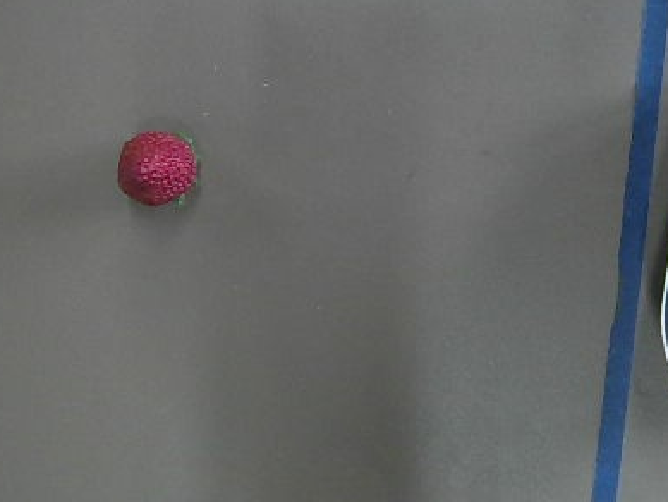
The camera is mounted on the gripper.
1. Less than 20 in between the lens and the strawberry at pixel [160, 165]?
yes
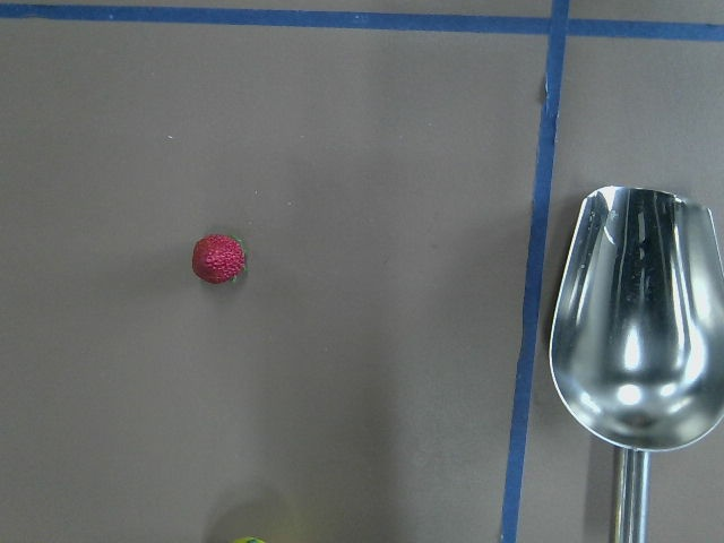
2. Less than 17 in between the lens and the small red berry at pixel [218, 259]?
yes
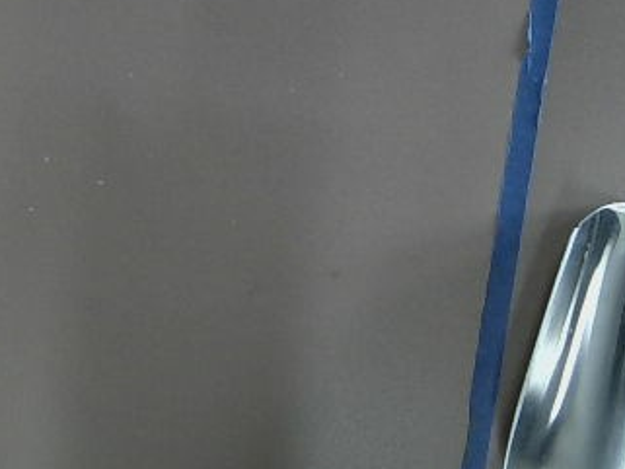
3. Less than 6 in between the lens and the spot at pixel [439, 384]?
no
